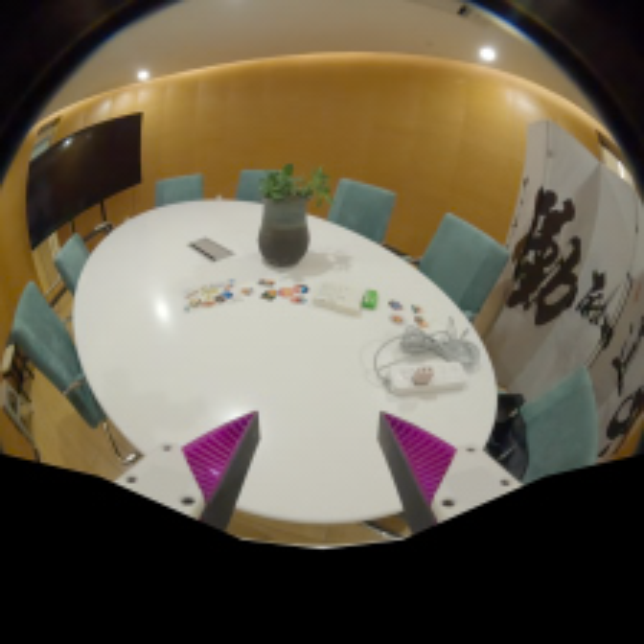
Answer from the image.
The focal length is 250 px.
1. Point to the table, then give the depth in cm.
x=202, y=360, 58.3 cm
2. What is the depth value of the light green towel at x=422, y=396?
no light green towel visible
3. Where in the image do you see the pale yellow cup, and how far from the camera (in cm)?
not visible
4. For the warm orange-brown wall at x=317, y=116 and the spot at x=444, y=403, whose distance to the camera is larger?
the warm orange-brown wall at x=317, y=116
5. Give a pixel on the dark grey pot, and its distance along the optical axis in cm.
x=286, y=234, 85.5 cm
